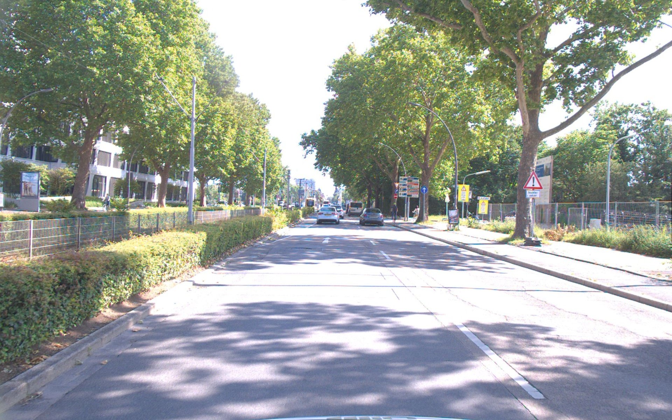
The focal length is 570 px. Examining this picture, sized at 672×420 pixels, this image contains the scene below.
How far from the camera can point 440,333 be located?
671 cm

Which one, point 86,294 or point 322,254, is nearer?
point 86,294

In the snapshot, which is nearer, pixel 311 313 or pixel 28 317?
pixel 28 317

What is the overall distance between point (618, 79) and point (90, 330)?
23310 millimetres

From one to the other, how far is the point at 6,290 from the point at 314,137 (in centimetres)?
7203

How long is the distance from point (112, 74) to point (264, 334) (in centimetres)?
4136

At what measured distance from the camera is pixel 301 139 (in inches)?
3046

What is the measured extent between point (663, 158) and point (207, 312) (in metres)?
50.4

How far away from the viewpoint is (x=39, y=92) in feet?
147

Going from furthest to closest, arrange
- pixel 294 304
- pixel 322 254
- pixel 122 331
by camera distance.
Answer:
pixel 322 254, pixel 294 304, pixel 122 331

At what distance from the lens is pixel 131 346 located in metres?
5.98

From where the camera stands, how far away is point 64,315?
5768 mm

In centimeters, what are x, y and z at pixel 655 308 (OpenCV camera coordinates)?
(530, 165, 954)

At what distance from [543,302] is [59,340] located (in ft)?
24.2

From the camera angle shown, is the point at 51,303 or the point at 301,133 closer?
the point at 51,303

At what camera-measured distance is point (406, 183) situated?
6108 centimetres

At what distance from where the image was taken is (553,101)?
79.9 feet

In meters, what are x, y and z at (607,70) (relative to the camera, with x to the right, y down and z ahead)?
(11.88, -5.79, 25.23)

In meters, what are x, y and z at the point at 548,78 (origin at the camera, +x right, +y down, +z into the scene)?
(9.53, -5.64, 26.06)

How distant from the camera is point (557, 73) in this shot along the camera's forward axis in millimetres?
25442

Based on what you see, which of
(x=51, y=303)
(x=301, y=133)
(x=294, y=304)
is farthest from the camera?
(x=301, y=133)

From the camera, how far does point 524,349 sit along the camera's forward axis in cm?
611

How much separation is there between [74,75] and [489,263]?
39.8m
